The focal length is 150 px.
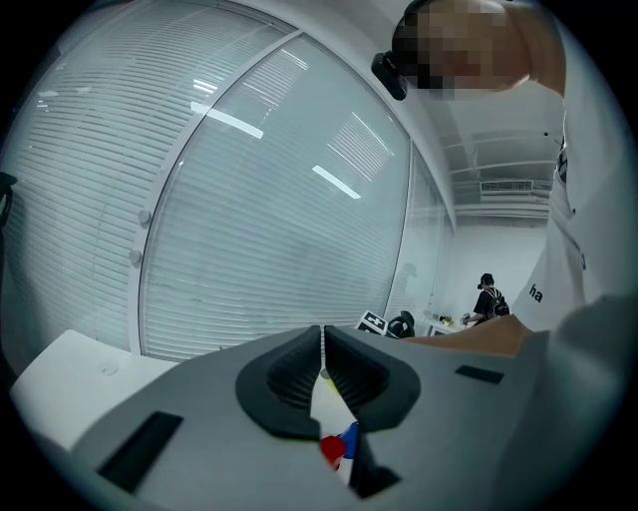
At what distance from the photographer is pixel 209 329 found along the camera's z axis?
0.355 meters

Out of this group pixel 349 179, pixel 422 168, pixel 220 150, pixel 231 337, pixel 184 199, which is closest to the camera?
pixel 184 199

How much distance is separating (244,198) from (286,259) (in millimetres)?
228

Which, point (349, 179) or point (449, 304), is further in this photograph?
point (449, 304)

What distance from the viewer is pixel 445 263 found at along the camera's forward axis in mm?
1732

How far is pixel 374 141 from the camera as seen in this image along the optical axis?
0.688 meters

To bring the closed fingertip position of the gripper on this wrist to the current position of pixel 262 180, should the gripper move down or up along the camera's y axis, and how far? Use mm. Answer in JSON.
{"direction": "up", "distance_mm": 273}

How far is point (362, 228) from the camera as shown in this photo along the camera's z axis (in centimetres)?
66.5

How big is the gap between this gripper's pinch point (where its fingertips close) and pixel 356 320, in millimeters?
680

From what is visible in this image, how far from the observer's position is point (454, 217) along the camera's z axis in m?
2.023

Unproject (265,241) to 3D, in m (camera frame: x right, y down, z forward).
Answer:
(-0.162, -0.035, 0.439)

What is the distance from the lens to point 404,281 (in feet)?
3.030

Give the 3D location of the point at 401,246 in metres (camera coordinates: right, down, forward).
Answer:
(0.503, -0.041, 0.858)

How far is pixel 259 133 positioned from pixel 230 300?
20.61 inches

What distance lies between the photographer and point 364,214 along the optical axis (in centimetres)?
66.7

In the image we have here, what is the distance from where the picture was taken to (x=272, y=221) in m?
0.445

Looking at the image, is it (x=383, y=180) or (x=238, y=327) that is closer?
(x=238, y=327)

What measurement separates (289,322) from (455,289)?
2.804m

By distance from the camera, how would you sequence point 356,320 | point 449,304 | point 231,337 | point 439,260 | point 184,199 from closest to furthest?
point 184,199
point 231,337
point 356,320
point 439,260
point 449,304

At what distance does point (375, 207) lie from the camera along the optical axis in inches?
27.92

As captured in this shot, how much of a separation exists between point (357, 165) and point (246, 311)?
0.737m

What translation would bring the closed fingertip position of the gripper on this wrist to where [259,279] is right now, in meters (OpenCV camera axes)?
(-0.190, 0.030, 0.327)

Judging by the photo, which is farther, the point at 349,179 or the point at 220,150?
the point at 349,179

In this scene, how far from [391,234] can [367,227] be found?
0.221 meters

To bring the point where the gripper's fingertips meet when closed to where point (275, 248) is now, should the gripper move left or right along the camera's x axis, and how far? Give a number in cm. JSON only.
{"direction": "left", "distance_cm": 14.4}

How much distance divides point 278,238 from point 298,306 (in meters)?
0.254

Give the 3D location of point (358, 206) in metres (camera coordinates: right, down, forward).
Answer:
(0.173, -0.208, 0.642)
